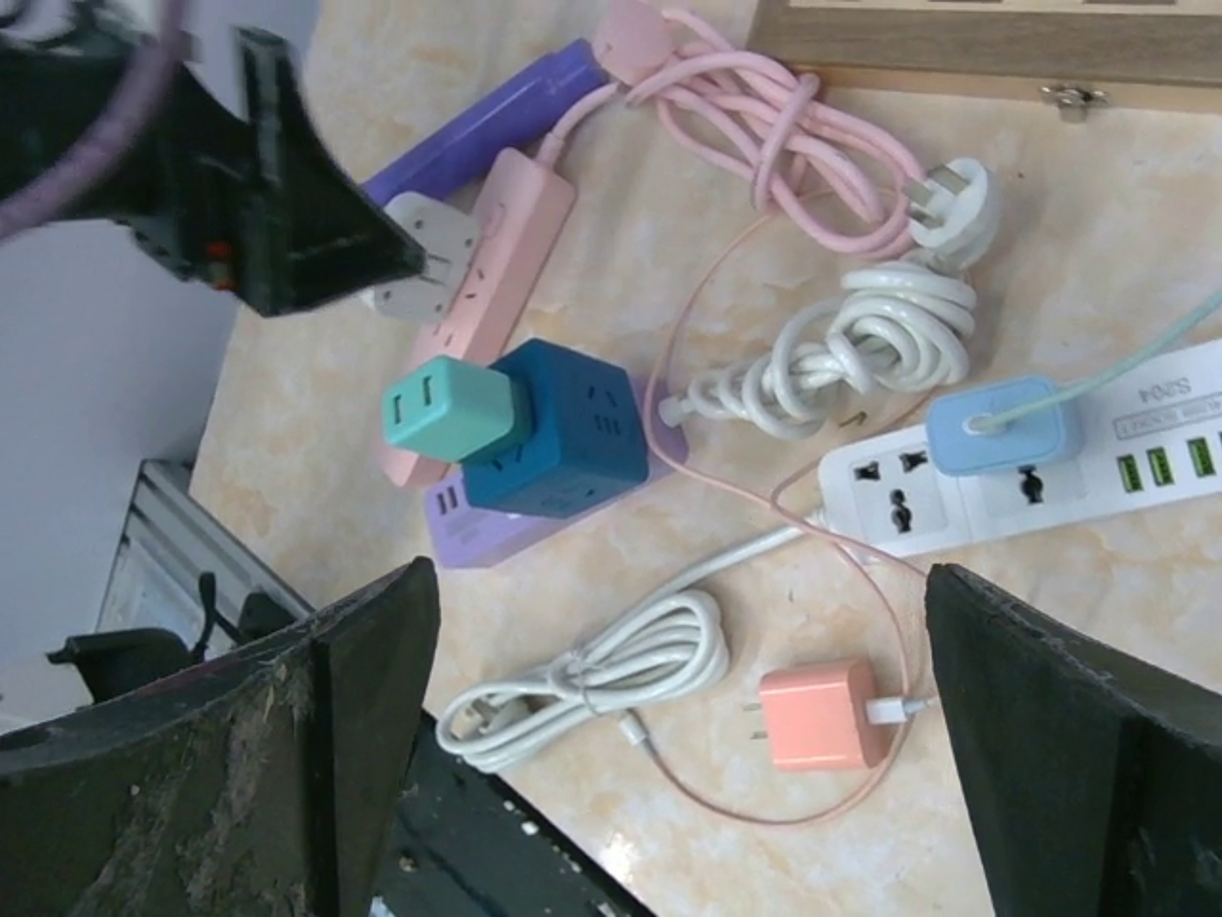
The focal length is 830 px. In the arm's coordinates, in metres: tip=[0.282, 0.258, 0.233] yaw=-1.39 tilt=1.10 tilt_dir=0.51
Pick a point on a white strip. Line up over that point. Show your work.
White strip: pixel (1117, 411)
Spot straight below the gripper: (978, 576)
Error right in the image ≈ 0.057 m
Error up in the image ≈ 0.056 m
Image right, in the arm's axes = (cos(yaw), sin(yaw)) = (cos(-1.39), sin(-1.39)) = (0.180, -0.984)
Image up, in the arm's axes = (-sin(yaw), cos(yaw)) = (0.984, 0.180)
Move = error right × image right + error up × image up = 0.057 × (0.180, -0.984) + 0.056 × (0.984, 0.180) = (0.065, -0.046) m
Goal = tip + move = (0.282, 0.258) + (0.065, -0.046) = (0.347, 0.212) m
Distance to move = √(0.065² + (-0.046)²) = 0.080 m
Already lined up (within 0.02 m)? 0.080 ≥ 0.02, so no
